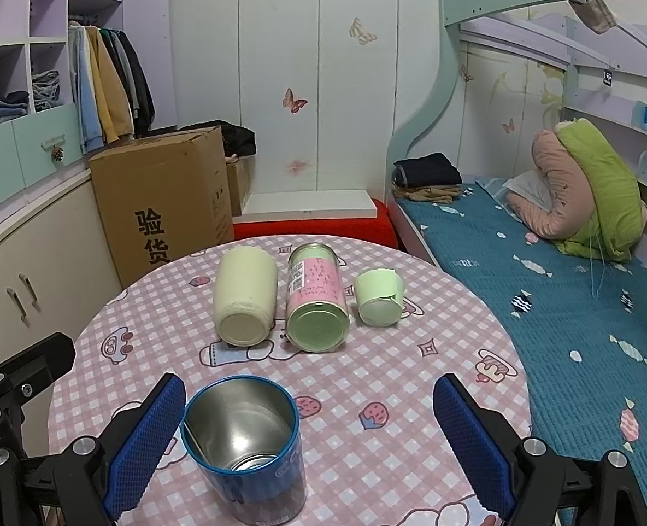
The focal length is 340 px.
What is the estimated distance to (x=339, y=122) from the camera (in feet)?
5.408

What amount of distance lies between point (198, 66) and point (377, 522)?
72.82 inches

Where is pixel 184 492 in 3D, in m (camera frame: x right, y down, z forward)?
(-0.113, 0.187, 0.211)

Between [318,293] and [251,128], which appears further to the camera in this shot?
[251,128]

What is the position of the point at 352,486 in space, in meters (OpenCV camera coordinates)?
(0.025, 0.178, 0.225)

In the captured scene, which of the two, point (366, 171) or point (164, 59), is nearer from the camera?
point (164, 59)

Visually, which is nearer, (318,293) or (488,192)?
(318,293)

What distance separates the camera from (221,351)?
0.362m

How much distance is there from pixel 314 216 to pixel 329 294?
4.083 feet

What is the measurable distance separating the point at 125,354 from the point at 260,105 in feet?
5.023

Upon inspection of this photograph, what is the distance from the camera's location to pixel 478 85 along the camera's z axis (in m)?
1.527

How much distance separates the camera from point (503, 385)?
0.306 metres

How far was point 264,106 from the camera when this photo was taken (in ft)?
5.169

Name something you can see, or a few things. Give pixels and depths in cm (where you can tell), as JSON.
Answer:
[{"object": "blue metal cup", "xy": [249, 457]}, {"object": "teal sheet", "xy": [582, 304], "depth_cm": 86.8}, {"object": "round pink checked table", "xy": [429, 381]}]

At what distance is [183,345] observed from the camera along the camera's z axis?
1.206ft

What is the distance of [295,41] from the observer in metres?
1.411

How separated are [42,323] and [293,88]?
1498 mm

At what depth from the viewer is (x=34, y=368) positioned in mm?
88
